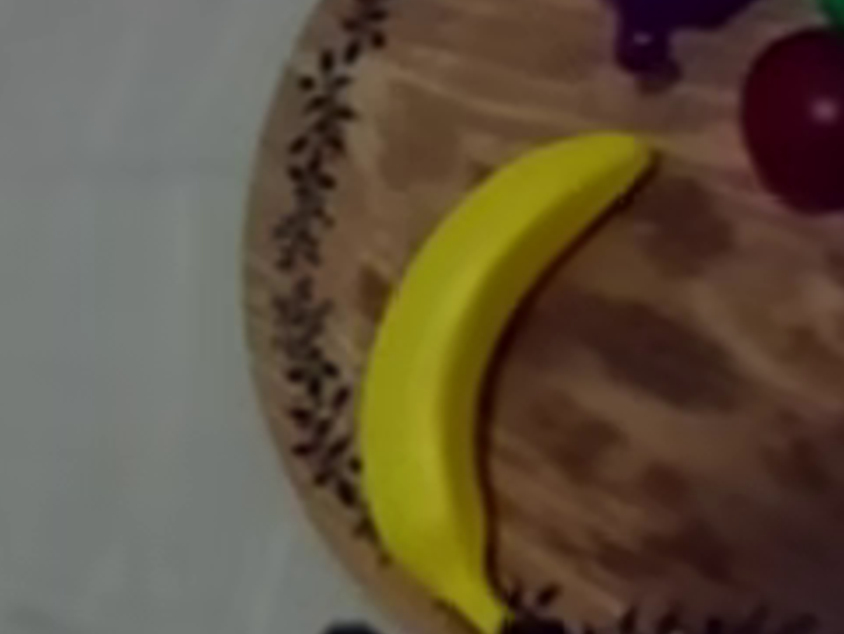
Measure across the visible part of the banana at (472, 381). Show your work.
Real span ≈ 13.0 cm
Opposite edges: (411, 579), (546, 144)
Span in pixels = √((546 - 411)² + (579 - 144)²) = 455 px
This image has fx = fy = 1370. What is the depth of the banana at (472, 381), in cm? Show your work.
Distance = focal length · real span / span in pixels = 1370 · 13.0 / 455 = 39.1 cm
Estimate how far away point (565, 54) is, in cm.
42.0
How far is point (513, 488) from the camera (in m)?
0.401
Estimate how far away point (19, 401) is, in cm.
49.6
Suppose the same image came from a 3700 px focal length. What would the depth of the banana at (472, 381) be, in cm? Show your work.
Distance = focal length · real span / span in pixels = 3700 · 13.0 / 455 = 105.7 cm
